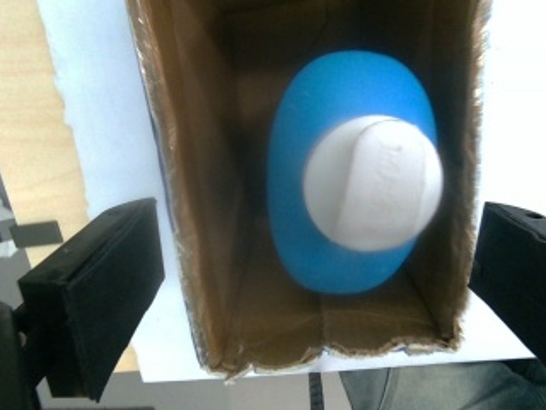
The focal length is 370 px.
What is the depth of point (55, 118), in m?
0.295
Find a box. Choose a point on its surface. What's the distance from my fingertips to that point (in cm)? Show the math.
Where the fingertips would meet: pixel (313, 226), depth ≈ 11.2 cm
Box: pixel (243, 301), depth ≈ 17.4 cm
Ahead = object depth - fingertip depth = 17.4 - 11.2 = 6.2 cm
Right of the fingertips ≈ -2.7 cm
Down from the fingertips ≈ 3.9 cm
Total distance = √(ahead² + right² + down²) = √(6.2² + (-2.7)² + 3.9²) = 7.8 cm
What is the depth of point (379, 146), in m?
0.081
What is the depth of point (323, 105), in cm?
10.2
